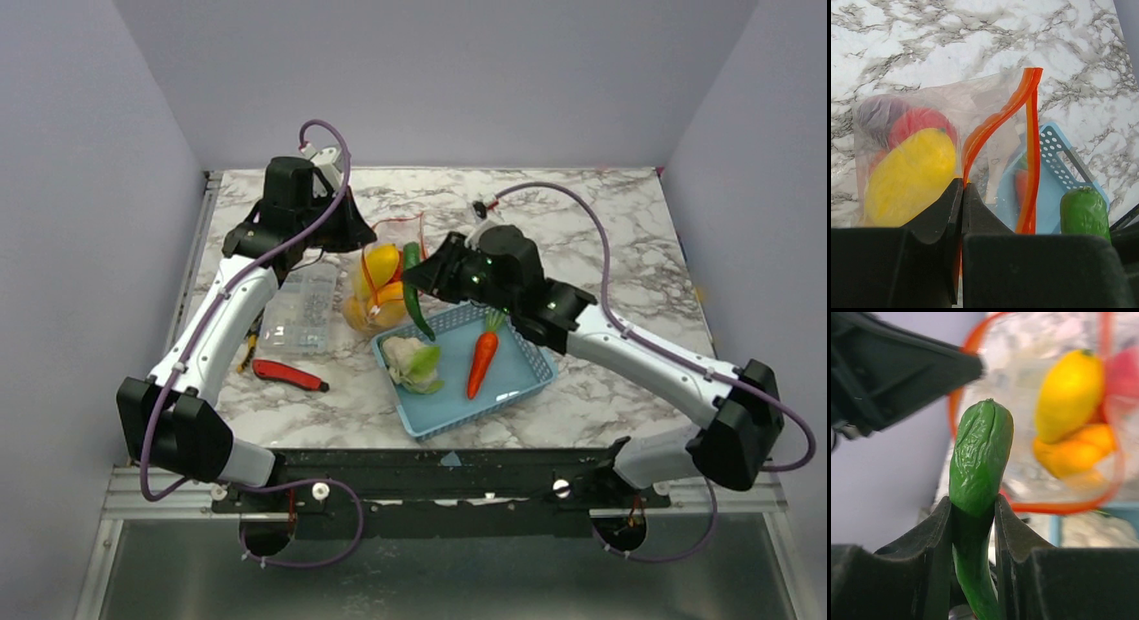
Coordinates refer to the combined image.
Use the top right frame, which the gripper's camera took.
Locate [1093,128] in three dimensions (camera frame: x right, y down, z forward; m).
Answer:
(0.250, -0.059, 0.594)

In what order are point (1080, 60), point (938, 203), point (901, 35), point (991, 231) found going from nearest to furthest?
point (991, 231) → point (938, 203) → point (901, 35) → point (1080, 60)

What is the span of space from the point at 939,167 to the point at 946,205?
0.11 metres

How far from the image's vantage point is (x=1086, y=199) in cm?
16.3

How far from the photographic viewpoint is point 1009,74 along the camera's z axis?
1.595 feet

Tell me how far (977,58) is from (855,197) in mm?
307

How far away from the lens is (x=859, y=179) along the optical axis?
342mm

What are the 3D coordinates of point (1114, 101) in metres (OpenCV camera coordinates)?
(0.323, -0.131, 0.642)

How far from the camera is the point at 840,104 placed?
338 mm

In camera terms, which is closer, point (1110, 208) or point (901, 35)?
point (901, 35)

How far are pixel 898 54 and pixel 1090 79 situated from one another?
0.44 meters

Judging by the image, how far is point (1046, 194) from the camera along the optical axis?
1.645ft

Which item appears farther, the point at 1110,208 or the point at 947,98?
the point at 1110,208

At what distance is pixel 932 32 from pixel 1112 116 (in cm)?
47.2

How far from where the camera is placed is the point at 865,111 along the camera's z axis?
34.5 centimetres

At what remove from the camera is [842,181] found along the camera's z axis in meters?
0.33

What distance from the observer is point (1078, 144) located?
56.5cm
